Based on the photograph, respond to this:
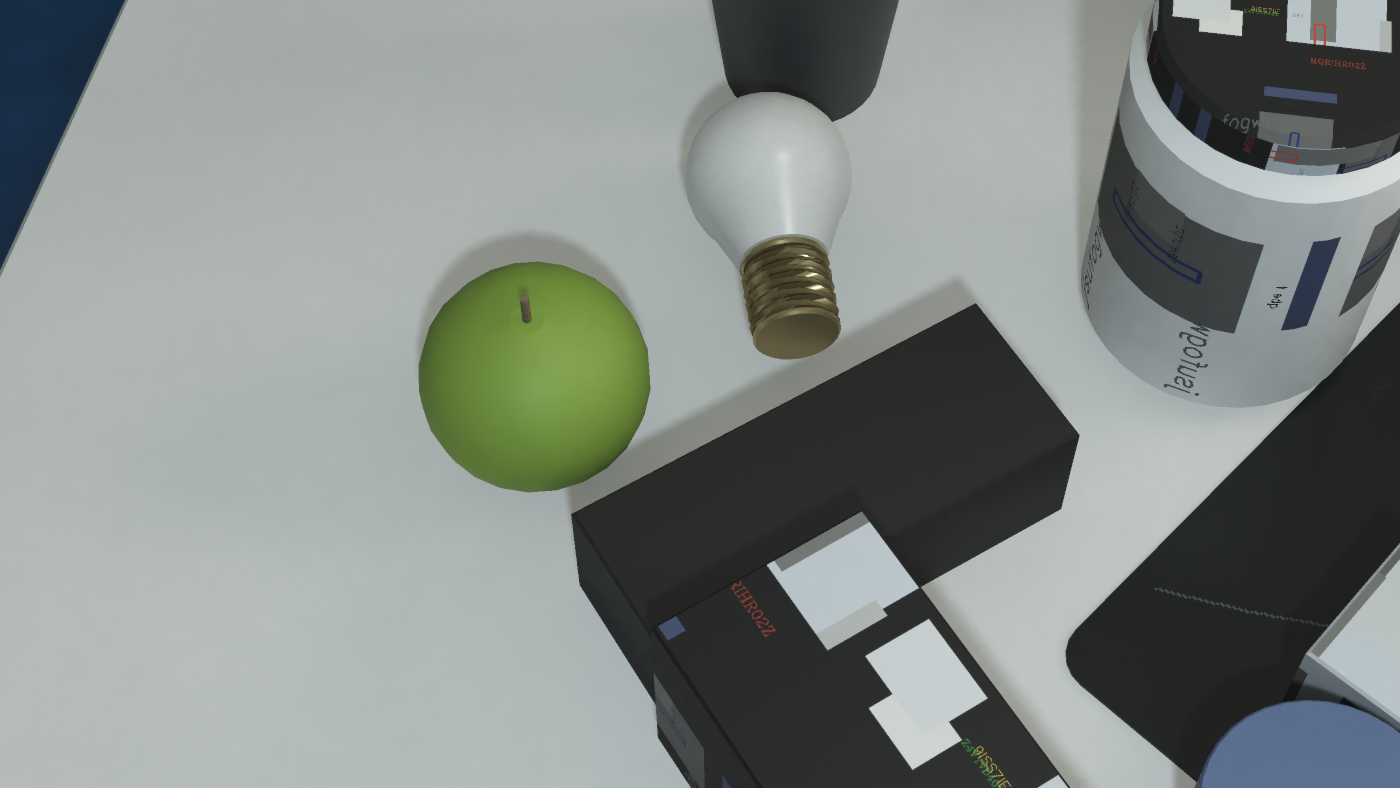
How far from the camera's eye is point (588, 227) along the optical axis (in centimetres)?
71.7

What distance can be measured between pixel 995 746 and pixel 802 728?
0.045m

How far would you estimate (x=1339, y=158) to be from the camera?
1.899 ft

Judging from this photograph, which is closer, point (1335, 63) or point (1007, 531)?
point (1335, 63)

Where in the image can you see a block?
[829, 457]

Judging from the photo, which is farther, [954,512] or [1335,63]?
[954,512]

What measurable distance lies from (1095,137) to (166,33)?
0.965 feet

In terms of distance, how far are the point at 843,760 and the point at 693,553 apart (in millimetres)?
80

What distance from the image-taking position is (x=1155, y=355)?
665 mm

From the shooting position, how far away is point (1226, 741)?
588 millimetres

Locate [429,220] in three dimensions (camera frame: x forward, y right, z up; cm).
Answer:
(71.8, -8.2, 5.2)

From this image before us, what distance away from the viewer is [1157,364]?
668 millimetres

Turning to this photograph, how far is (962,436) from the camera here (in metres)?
0.628

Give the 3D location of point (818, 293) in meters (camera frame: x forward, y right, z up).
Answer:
(0.665, 0.033, 0.028)

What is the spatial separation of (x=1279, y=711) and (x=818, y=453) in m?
0.134

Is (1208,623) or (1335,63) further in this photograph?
(1208,623)

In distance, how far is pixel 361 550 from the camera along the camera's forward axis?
661 mm

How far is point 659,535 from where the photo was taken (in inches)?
24.18
